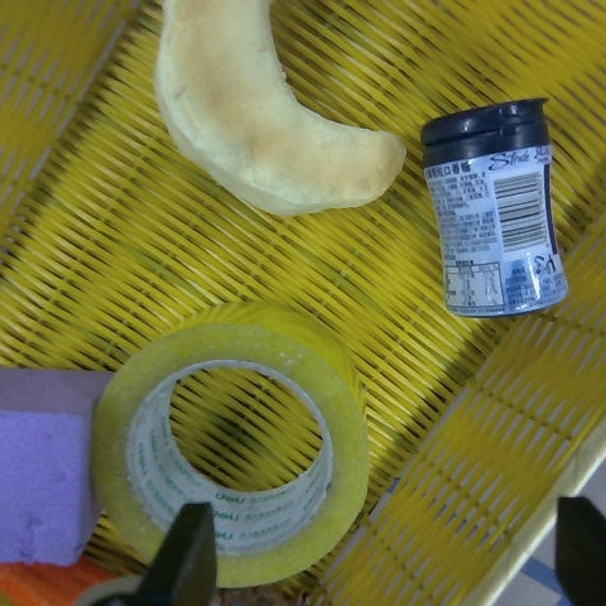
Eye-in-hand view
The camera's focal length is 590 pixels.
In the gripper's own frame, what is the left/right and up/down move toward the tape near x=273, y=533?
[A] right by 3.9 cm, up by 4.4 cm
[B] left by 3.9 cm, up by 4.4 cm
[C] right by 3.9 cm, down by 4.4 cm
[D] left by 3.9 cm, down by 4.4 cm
D
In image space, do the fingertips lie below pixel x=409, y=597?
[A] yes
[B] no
B
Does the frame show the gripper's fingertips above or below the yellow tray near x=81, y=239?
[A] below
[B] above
A
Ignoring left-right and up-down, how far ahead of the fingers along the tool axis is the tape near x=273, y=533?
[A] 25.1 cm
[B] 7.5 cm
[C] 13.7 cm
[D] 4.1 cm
B
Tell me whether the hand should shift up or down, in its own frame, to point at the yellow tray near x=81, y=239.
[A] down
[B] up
B
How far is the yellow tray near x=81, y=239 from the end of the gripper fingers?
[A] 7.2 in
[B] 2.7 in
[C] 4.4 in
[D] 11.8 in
A
